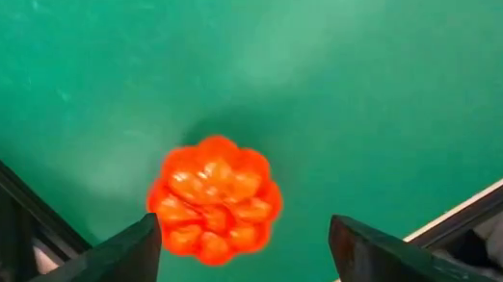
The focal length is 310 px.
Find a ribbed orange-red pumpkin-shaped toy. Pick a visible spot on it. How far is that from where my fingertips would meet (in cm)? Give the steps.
Where the fingertips would meet: pixel (247, 227), depth ≈ 11.0 cm
Ribbed orange-red pumpkin-shaped toy: pixel (215, 198), depth ≈ 17.6 cm
Forward = object depth − fingertip depth = 17.6 − 11.0 = 6.6 cm
Right of the fingertips ≈ -1.2 cm
Down from the fingertips ≈ -0.5 cm
Distance = √(forward² + right² + down²) = √(6.6² + (-1.2)² + (-0.5)²) = 6.7 cm
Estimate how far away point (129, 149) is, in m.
0.227
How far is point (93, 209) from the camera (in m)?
0.244
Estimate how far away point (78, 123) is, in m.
0.219
